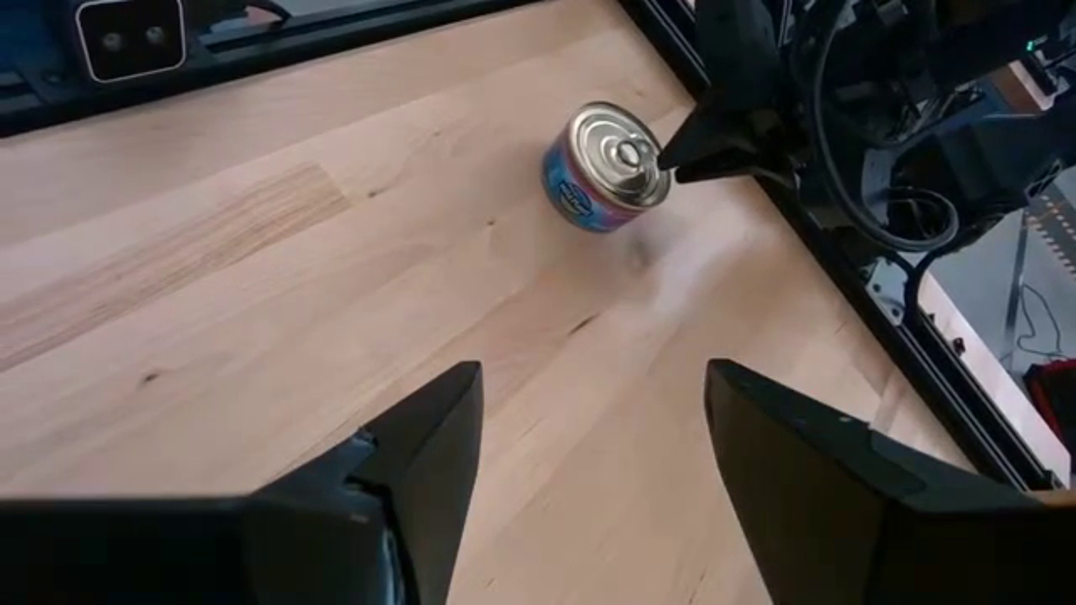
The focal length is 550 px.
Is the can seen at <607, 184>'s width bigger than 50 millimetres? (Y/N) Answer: Y
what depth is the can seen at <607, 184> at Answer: 36.4 centimetres
